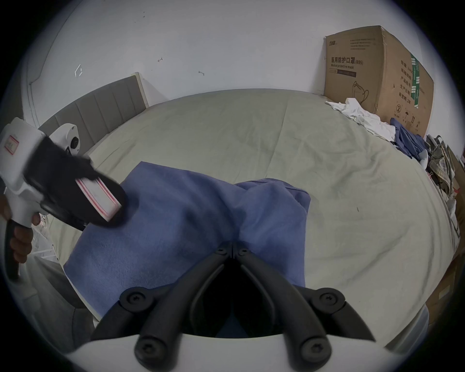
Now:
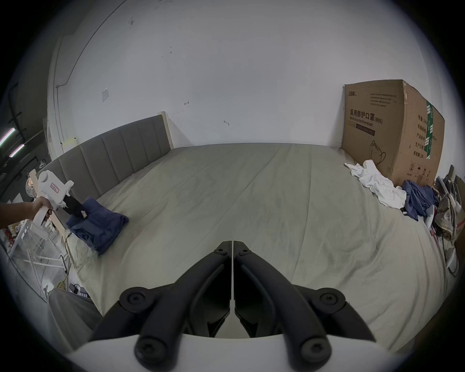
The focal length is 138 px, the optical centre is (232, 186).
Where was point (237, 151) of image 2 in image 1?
[212, 96]
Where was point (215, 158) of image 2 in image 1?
[188, 102]
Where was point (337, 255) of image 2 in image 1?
[325, 156]
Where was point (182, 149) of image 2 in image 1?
[158, 105]
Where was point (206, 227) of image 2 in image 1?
[168, 143]
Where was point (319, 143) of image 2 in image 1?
[300, 89]
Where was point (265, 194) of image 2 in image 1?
[236, 113]
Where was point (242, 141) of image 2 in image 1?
[219, 90]
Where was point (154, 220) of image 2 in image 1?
[119, 154]
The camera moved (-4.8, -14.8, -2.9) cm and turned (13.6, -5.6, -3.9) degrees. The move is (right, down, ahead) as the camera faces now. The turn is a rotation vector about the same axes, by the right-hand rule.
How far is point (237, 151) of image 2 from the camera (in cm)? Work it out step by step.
Same point in image 1: (212, 96)
Lens distortion: too large to triangulate
Depth: about 85.9 cm
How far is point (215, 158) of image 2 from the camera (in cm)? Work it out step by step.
Same point in image 1: (188, 102)
Lens distortion: too large to triangulate
Depth: about 80.7 cm
